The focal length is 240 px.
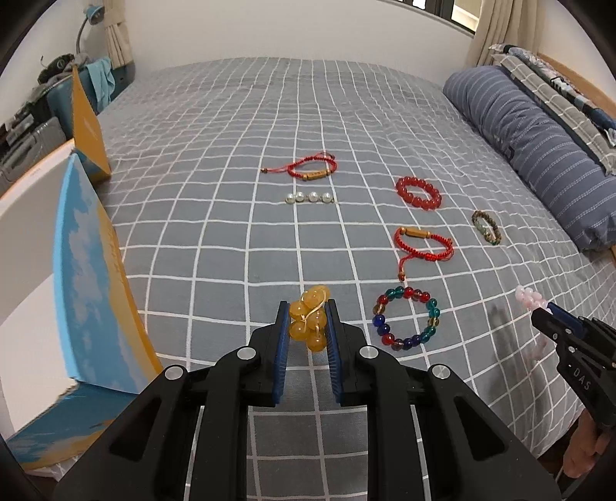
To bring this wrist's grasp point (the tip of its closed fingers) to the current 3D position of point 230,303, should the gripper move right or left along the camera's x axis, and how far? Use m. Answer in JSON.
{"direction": "left", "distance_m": 0.064}

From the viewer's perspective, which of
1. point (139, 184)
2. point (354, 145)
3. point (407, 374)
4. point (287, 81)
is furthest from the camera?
point (287, 81)

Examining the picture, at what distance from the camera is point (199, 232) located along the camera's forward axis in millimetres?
232

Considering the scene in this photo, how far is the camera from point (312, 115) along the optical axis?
0.48 metres

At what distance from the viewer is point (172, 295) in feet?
0.61

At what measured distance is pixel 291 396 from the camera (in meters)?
0.15

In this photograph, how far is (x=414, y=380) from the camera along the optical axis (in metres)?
0.07

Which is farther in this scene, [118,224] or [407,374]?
[118,224]

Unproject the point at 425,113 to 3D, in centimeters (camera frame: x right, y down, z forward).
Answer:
(40.2, -46.9, 62.3)

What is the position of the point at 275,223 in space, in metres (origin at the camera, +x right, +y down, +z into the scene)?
(-0.033, -0.032, 0.251)

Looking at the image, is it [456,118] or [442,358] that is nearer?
[442,358]

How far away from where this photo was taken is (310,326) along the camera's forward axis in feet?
0.37

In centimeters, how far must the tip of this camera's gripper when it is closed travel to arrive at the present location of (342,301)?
7.7

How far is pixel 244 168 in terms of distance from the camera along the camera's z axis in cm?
31.6

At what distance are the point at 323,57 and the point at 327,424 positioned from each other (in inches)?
46.47

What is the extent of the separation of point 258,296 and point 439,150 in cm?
51.6

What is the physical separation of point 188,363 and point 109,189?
326 mm

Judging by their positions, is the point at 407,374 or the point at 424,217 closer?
the point at 407,374

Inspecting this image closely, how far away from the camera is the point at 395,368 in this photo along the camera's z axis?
0.07 meters

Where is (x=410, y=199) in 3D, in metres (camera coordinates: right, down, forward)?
(0.144, -0.074, 0.301)

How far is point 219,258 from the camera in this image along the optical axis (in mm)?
215

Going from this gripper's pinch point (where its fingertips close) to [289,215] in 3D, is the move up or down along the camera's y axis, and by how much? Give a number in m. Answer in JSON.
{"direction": "up", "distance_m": 0.077}

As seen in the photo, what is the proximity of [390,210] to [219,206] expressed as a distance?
0.21 meters

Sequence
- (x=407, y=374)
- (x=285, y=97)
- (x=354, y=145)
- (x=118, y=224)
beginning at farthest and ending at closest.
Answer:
(x=285, y=97) > (x=354, y=145) > (x=118, y=224) > (x=407, y=374)

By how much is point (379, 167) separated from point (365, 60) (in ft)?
2.84

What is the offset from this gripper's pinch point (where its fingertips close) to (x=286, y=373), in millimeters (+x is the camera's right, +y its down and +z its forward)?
(-15, 57, 34)

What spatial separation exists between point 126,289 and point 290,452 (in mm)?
201
